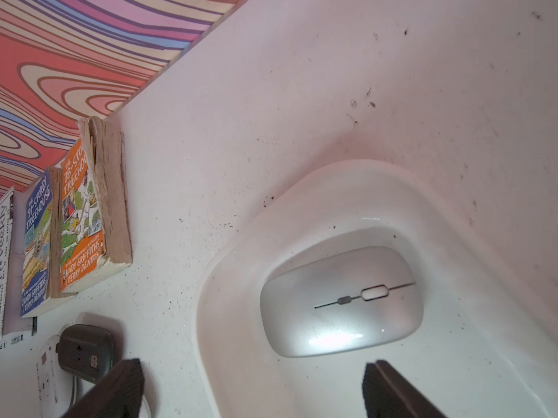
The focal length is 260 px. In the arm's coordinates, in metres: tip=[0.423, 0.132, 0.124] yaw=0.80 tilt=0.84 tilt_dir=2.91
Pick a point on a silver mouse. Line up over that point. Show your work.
Silver mouse: at (340, 306)
Going straight down, the gripper lands at: (328, 340)
Gap right in the picture ≈ 0.009 m
Gap up in the picture ≈ 0.020 m
Picture right, in the arm's axes = (cos(yaw), sin(yaw)) = (cos(0.80), sin(0.80)) = (0.697, 0.717)
Picture up, in the arm's axes = (-sin(yaw), cos(yaw)) = (-0.717, 0.697)
Move = gap right · picture right + gap up · picture up = 0.009 · (0.697, 0.717) + 0.020 · (-0.717, 0.697) = (-0.008, 0.020) m
Target = tip + move = (0.423, 0.132) + (-0.008, 0.020) = (0.415, 0.152) m
Length of the move = √((-0.008)² + 0.020²) = 0.022 m
Lined up before moving (within 0.02 m)? 0.022 ≥ 0.02, so no
